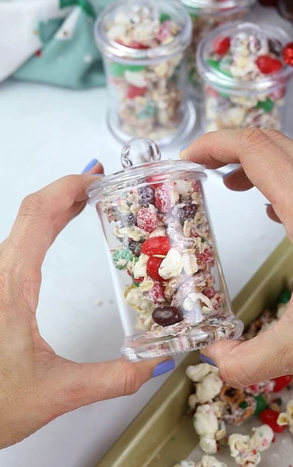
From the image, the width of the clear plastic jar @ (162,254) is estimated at fifty-six millimetres.
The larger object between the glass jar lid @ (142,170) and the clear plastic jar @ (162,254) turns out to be the clear plastic jar.
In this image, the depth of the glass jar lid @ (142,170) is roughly four hundred sixty-six millimetres.
